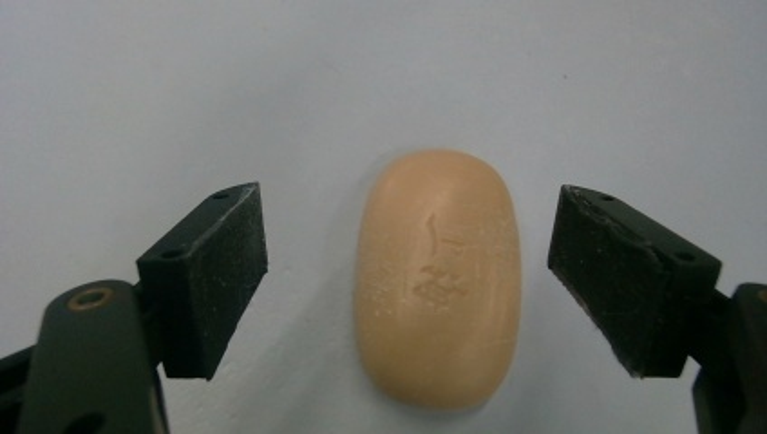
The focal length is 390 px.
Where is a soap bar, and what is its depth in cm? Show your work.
Pixel: (438, 275)
Opposite edges: (436, 149), (436, 409)
Span in pixels = 409 - 149 = 260 px
Physical span ≈ 9.2 cm
Depth = focal length × physical span / span in pixels = 390 × 9.2 / 260 = 13.8 cm
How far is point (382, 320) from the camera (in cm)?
12.9
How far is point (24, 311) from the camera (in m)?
0.151
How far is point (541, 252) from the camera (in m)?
0.159
